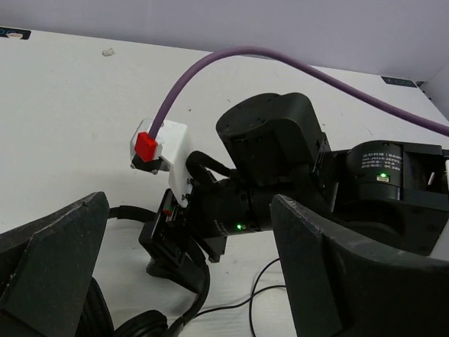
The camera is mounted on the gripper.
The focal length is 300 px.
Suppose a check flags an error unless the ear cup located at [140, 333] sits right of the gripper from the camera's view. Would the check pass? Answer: No.
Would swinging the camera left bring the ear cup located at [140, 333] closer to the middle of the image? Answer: Yes.
